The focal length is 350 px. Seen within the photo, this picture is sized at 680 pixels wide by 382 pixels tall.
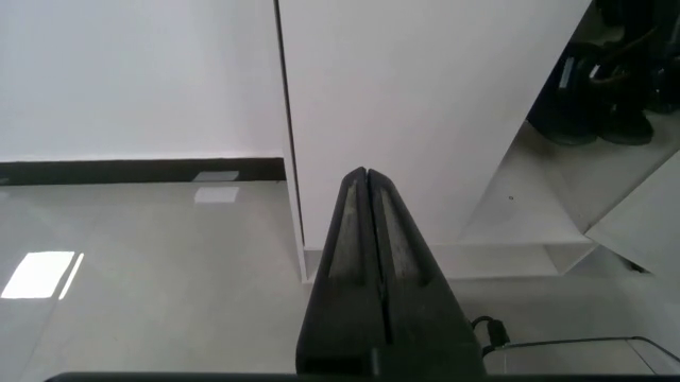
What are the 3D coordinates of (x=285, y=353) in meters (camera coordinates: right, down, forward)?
(-0.069, 0.206, 0.450)

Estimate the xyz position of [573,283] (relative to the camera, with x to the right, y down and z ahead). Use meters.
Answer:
(0.363, 0.135, 0.528)

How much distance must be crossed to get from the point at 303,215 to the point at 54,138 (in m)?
0.463

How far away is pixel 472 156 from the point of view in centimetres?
33.5

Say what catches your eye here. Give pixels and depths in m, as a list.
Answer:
- cabinet [426,106]: 0.291 m

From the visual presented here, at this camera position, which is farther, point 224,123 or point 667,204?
point 224,123

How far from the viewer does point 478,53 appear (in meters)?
0.257

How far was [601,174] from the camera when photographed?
437 mm

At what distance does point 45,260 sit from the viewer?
1.705 feet

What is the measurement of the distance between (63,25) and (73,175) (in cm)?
27.6

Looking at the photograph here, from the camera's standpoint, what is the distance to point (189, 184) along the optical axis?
60.6 cm

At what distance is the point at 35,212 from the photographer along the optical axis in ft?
1.872

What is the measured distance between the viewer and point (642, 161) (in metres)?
0.382

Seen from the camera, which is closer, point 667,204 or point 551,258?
point 667,204

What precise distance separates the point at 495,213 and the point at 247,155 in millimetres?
399

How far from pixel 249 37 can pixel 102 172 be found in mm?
372

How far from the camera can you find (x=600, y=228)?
1.437 ft
